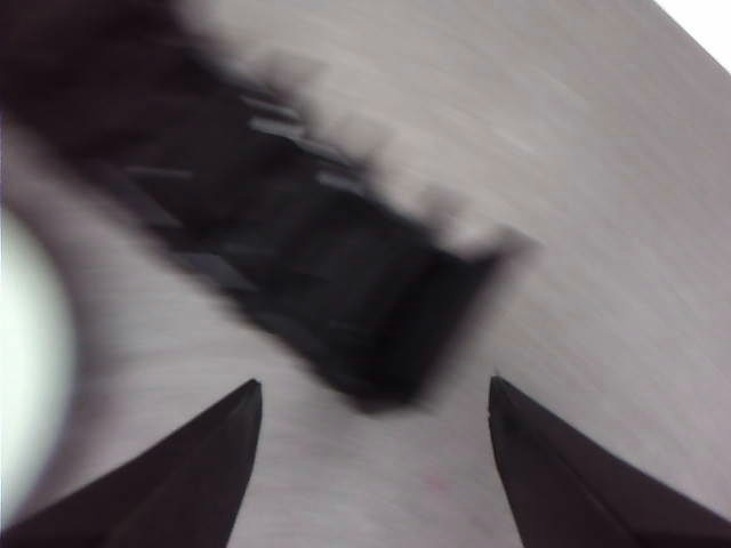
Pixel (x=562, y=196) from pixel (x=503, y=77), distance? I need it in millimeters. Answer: ~112 millimeters
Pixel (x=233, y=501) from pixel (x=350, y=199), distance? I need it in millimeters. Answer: ~251 millimeters
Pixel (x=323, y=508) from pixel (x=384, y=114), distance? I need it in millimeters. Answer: ~265 millimeters
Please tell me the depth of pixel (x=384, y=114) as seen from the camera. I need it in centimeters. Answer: ~37.7 centimeters
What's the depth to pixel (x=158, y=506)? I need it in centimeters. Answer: ~7.5 centimeters
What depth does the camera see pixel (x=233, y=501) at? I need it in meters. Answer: ~0.103 meters
